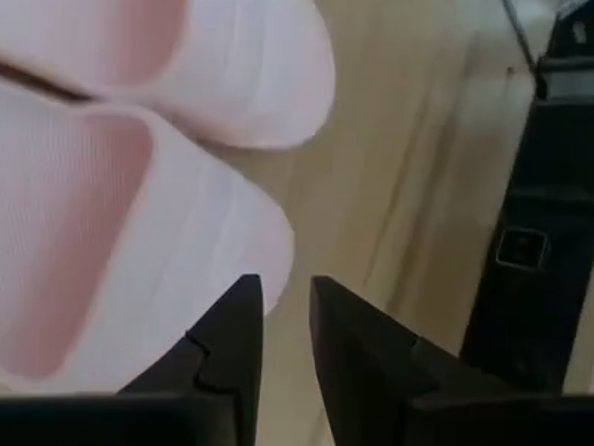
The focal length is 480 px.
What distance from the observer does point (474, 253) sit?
525 millimetres

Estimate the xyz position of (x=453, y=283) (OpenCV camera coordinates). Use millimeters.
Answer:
(153, 59, 494)

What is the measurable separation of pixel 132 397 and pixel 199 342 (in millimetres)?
37

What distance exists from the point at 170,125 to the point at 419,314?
1.131 ft

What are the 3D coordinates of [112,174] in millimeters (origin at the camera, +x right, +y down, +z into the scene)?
(-58, -15, 146)

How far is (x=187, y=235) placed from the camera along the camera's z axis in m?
0.171

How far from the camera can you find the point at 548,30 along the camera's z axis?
60.8 centimetres

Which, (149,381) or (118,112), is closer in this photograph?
(149,381)

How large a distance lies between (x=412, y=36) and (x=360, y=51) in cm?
7.4

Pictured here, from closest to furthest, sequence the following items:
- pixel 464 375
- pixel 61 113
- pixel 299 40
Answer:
pixel 464 375
pixel 61 113
pixel 299 40

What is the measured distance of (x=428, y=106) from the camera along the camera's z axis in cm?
40.8

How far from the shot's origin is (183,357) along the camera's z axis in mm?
67

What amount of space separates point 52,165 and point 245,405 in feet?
0.373

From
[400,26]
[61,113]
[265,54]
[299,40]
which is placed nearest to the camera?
[61,113]

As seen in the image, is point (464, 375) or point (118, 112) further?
point (118, 112)

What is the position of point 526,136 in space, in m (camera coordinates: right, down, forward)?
(0.273, -0.104, 0.602)

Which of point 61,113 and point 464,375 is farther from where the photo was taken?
point 61,113

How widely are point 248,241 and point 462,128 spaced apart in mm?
317

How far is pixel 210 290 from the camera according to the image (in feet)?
0.633

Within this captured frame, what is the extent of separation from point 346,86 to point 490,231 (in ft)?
1.024

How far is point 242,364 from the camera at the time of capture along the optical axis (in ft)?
0.217

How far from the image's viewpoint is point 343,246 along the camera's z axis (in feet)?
1.113

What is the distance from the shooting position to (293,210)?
0.293 metres
